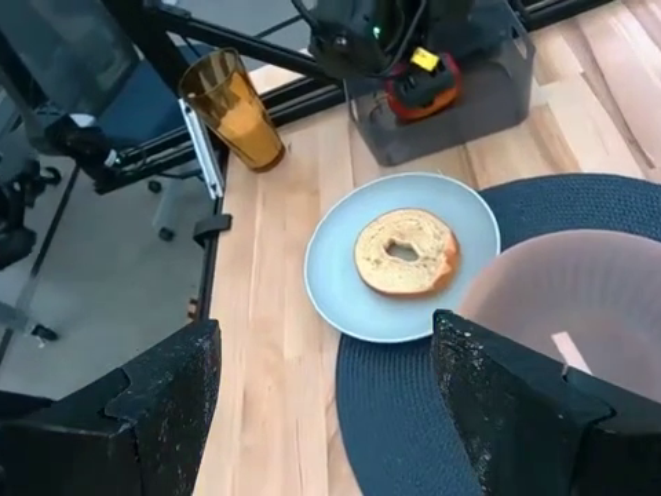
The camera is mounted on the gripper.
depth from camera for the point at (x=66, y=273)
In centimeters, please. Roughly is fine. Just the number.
209
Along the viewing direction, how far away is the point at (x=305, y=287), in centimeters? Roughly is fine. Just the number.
50
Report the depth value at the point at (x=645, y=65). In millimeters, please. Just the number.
503
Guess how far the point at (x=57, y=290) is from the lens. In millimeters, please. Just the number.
2050
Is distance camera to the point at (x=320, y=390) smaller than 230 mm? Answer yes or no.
no
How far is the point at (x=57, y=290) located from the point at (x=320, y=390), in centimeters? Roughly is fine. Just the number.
209
